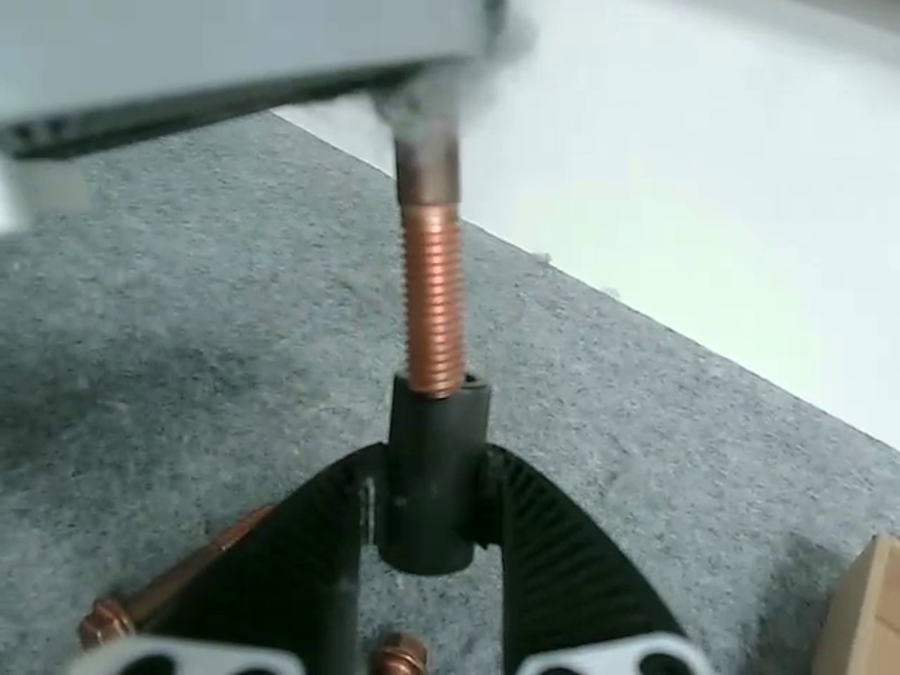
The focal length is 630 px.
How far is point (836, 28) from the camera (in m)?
0.358
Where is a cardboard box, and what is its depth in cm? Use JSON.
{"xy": [861, 633], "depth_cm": 22.0}
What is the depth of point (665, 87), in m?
0.417
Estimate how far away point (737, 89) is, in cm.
39.5
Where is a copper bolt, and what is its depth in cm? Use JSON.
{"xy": [442, 341], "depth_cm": 11.8}
